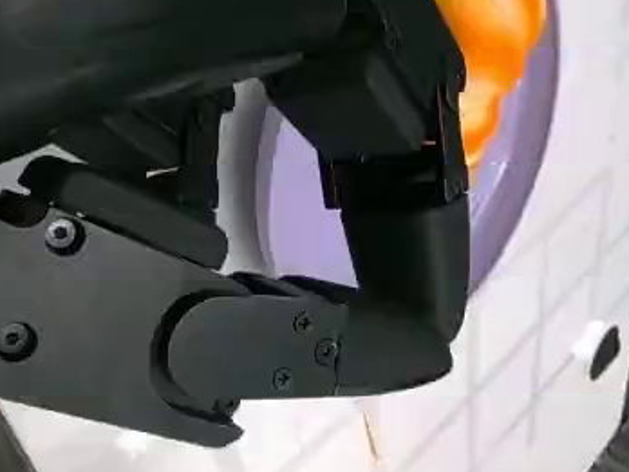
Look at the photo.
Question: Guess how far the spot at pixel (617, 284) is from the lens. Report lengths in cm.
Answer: 64.8 centimeters.

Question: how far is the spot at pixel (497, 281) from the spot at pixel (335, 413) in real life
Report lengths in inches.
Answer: 6.1 inches.

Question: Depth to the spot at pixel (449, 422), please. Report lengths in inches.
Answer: 18.9 inches.

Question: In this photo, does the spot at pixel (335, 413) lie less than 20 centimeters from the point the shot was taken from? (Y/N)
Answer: N.

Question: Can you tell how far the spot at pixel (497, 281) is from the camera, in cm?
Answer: 46.0 centimeters.

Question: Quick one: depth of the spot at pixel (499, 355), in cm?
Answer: 50.4 centimeters.

